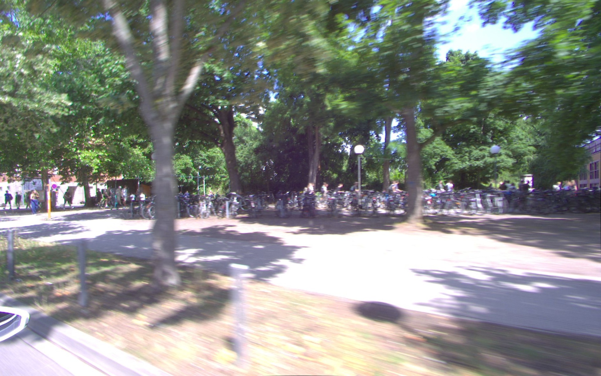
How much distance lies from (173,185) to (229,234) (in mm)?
5505

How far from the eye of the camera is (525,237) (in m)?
7.75

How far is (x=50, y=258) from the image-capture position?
667 cm

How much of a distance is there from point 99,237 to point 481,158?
30661 millimetres

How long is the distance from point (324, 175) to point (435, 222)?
28.9 metres

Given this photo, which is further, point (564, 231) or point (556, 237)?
point (564, 231)

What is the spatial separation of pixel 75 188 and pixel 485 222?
51790 millimetres

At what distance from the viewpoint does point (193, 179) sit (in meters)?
35.7

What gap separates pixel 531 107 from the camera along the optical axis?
8.71 metres

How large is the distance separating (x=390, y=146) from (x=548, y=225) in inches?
643

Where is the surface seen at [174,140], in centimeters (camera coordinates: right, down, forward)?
(-180, -72, 436)

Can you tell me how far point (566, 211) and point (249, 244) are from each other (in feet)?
53.3

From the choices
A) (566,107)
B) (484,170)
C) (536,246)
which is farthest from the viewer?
(484,170)

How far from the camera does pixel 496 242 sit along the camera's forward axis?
7.36 m

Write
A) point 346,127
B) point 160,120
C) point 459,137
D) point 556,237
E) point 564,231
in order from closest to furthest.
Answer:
point 160,120 < point 556,237 < point 564,231 < point 346,127 < point 459,137

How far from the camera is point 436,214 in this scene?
14920mm

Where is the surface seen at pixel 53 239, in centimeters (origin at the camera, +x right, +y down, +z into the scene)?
(-758, 134, 943)

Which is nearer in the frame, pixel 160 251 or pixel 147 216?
pixel 160 251

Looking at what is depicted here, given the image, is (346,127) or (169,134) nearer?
(169,134)

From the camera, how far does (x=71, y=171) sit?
29.5 m

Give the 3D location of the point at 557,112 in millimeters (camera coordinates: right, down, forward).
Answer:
(13753, -4209, 16485)

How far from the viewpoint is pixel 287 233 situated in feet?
31.2

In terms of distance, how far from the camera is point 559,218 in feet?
40.6
